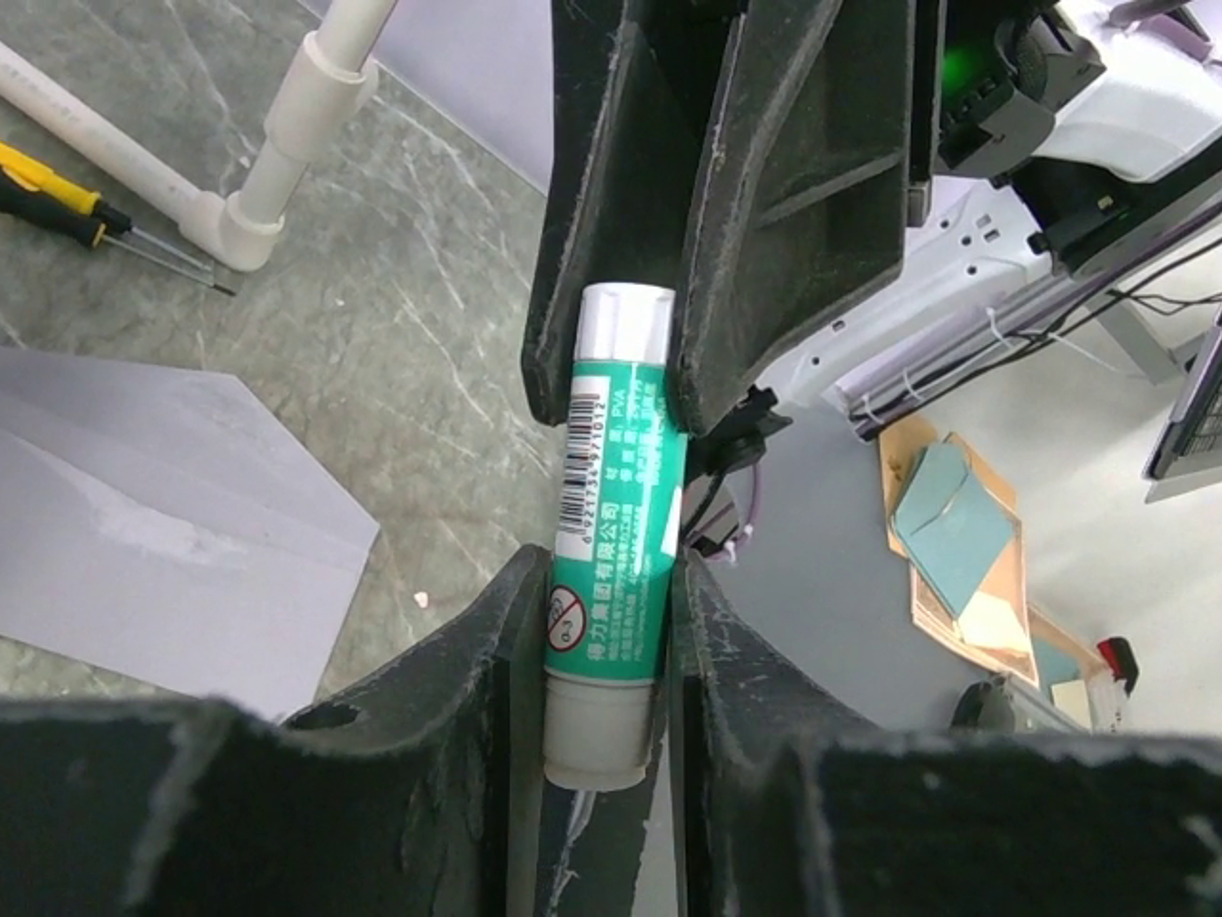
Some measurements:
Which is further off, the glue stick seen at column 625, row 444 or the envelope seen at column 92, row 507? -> Of the pair the glue stick seen at column 625, row 444 and the envelope seen at column 92, row 507, the one farther out is the envelope.
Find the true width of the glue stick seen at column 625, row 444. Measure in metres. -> The glue stick seen at column 625, row 444 is roughly 0.019 metres across.
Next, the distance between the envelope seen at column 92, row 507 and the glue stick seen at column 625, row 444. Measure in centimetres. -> Taking depth into account, the envelope seen at column 92, row 507 and the glue stick seen at column 625, row 444 are 39.7 centimetres apart.
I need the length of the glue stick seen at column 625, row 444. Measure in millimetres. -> The physical length of the glue stick seen at column 625, row 444 comes to roughly 78 millimetres.
